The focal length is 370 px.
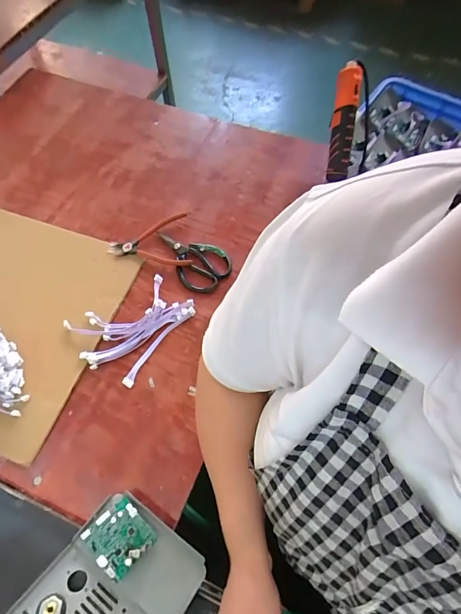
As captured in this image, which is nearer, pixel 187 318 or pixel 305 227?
pixel 305 227

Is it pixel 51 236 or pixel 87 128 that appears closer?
pixel 51 236

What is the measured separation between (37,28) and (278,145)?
0.72 m

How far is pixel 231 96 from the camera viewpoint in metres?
2.02

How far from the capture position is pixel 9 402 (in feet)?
1.85

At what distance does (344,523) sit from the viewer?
0.817 feet

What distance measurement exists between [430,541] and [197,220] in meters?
0.63

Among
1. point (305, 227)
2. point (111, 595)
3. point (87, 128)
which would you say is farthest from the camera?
point (87, 128)

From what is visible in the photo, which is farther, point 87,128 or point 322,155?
point 87,128

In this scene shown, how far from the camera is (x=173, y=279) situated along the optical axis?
66.0 cm

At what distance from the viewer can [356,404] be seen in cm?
21.5

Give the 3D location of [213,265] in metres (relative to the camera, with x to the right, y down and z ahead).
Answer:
(-0.030, -0.074, 0.674)

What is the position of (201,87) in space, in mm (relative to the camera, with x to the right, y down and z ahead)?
(-159, -1183, 2013)

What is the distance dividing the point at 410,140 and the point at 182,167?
710mm

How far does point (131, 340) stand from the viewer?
611 millimetres

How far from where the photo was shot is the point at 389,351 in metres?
0.17

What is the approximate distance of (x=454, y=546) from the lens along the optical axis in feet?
0.62

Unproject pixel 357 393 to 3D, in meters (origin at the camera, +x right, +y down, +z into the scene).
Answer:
(0.072, 0.050, 0.214)

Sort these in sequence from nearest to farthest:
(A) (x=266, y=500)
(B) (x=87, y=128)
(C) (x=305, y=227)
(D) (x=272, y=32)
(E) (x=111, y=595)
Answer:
(C) (x=305, y=227) → (A) (x=266, y=500) → (E) (x=111, y=595) → (B) (x=87, y=128) → (D) (x=272, y=32)

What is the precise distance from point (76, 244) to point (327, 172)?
499 millimetres

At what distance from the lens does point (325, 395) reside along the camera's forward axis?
221mm

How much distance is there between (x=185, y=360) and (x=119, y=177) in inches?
16.93

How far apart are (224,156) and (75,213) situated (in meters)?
0.33
